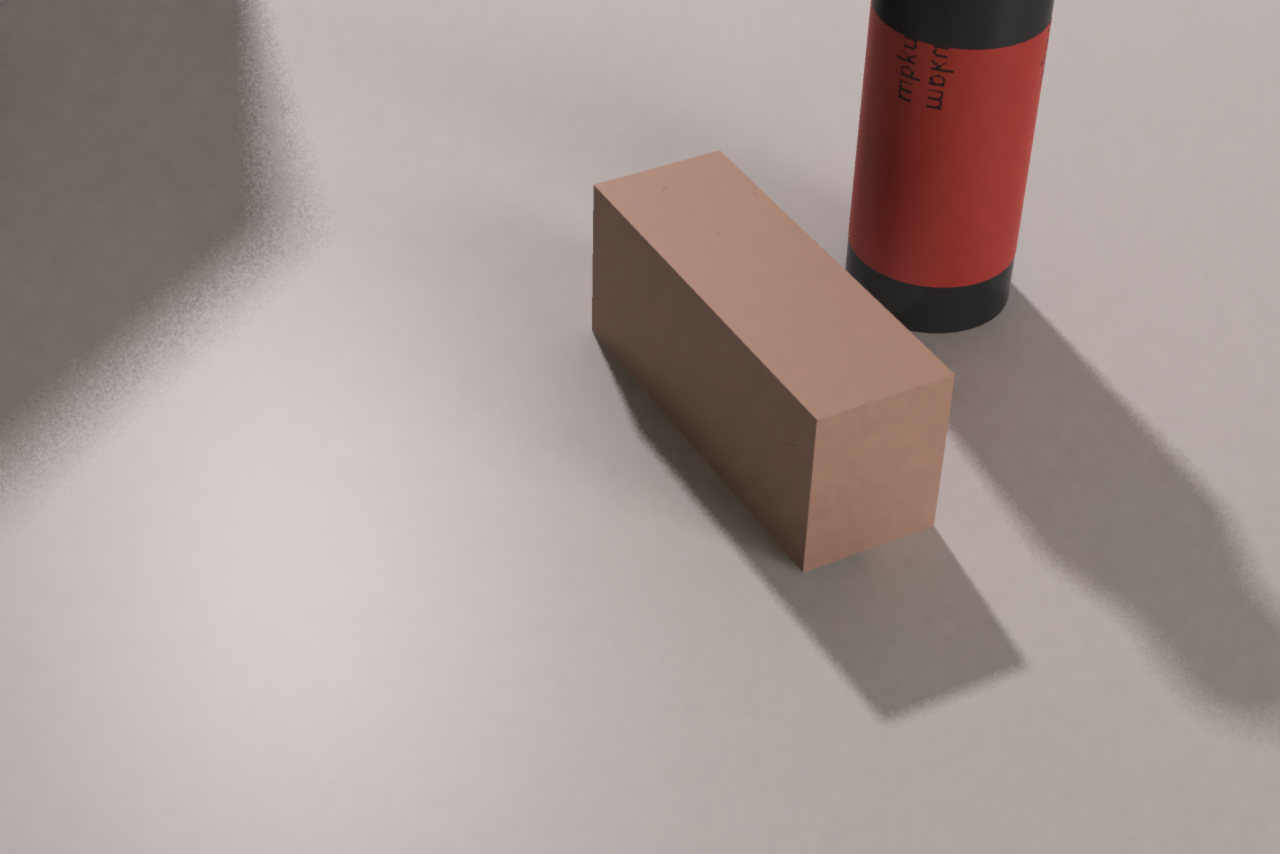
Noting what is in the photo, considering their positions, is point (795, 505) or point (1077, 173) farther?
point (1077, 173)

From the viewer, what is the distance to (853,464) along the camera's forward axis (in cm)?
51.0

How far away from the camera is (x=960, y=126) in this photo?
0.558 metres

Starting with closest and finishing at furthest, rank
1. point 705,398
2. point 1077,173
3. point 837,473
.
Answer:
point 837,473 → point 705,398 → point 1077,173

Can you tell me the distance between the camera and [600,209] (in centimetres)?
56.8

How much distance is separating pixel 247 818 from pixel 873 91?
24.1 centimetres

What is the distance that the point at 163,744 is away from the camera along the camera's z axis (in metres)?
0.477

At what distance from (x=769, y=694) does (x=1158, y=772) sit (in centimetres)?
8.5

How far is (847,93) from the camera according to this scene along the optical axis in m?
0.695

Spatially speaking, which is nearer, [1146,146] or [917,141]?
[917,141]

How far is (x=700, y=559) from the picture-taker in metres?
0.526

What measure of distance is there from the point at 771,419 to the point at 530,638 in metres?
0.074

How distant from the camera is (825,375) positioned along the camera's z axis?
1.665ft

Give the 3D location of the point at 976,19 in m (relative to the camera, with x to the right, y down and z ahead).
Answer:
(0.081, -0.098, 0.540)

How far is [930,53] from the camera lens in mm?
548

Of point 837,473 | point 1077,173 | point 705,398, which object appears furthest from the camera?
point 1077,173

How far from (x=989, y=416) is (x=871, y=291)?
0.169 feet

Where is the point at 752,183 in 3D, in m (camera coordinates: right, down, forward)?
(0.029, -0.062, 0.569)

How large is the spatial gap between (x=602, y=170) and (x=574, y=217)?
0.086ft

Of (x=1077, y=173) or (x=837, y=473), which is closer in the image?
(x=837, y=473)

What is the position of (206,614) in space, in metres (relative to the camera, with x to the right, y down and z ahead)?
(-0.098, 0.042, 0.508)

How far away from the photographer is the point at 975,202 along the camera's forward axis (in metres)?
0.573

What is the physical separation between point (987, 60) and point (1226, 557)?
133mm
